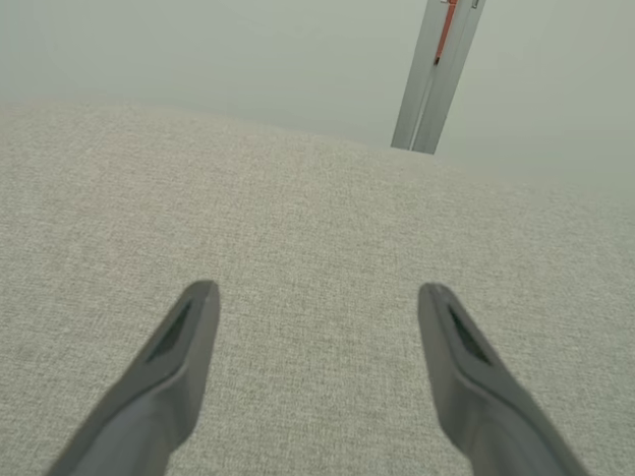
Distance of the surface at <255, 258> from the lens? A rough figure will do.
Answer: It's about 28 cm away.
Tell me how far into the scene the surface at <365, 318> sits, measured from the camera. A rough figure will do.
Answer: I'd estimate 25 cm.
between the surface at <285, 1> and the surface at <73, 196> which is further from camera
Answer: The surface at <285, 1> is further away.
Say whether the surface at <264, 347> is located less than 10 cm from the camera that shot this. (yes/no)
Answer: no
